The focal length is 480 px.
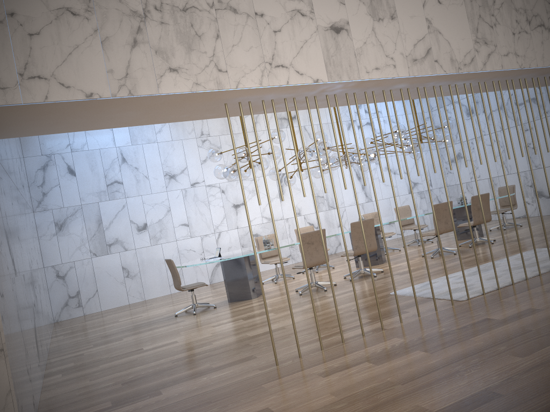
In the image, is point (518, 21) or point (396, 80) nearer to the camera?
point (396, 80)

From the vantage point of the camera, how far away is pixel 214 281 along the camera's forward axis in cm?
1209

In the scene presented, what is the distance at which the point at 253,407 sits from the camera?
3.46 metres

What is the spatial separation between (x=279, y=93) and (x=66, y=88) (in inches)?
75.6

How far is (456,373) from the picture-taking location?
3.34 meters

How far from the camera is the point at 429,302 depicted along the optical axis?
18.2ft

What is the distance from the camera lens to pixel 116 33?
3.80 meters

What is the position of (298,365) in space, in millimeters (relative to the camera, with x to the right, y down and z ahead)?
(212, 1413, 4226)

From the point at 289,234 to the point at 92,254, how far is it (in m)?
5.05

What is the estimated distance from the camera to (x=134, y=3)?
12.7 ft

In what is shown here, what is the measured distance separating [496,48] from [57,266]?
9607 mm

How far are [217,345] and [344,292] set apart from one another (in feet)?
8.25

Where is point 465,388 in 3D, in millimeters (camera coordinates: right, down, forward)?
(1229, 1181, 3075)

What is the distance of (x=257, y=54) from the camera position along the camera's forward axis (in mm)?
4281

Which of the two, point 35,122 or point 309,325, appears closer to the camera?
point 35,122

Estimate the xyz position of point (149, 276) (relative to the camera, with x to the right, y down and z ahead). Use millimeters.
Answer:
(-3029, 1698, 11454)

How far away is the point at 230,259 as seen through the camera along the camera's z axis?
7648 millimetres

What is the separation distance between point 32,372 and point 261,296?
174 inches

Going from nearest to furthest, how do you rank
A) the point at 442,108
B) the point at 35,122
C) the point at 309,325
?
1. the point at 35,122
2. the point at 309,325
3. the point at 442,108

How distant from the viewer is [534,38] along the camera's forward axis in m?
5.82

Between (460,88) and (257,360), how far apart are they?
4254 mm

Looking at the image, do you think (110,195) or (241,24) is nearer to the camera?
(241,24)

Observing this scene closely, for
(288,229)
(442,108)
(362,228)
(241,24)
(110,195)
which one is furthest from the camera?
(442,108)
